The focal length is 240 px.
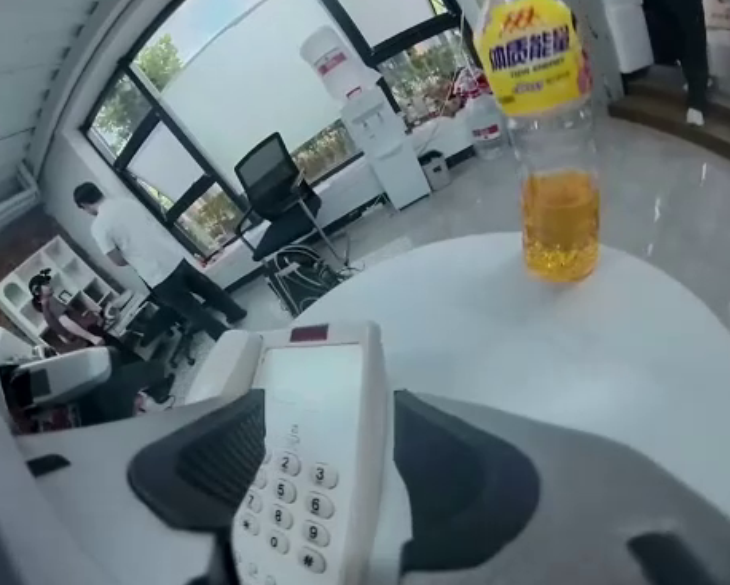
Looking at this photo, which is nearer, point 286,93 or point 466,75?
point 466,75

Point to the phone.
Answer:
(314, 496)

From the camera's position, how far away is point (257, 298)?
202.2 centimetres

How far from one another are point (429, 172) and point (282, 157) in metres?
1.013

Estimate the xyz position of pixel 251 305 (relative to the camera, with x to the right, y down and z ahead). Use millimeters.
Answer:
(-1011, 126, 2001)

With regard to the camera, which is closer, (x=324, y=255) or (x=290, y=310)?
(x=290, y=310)

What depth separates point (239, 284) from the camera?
93.23 inches

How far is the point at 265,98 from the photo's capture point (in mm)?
1537

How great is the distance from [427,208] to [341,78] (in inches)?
39.61

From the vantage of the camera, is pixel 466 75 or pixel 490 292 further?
pixel 466 75

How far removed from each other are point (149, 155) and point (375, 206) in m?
2.325

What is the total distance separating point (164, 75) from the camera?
1.180 metres

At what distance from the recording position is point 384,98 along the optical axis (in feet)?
4.021

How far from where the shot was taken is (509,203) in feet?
3.980

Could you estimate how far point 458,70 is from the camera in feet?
4.801

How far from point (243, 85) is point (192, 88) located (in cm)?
49.0

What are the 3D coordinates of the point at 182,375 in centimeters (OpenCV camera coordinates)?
(-164.5, 80.4, 179.8)

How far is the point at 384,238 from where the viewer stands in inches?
62.97
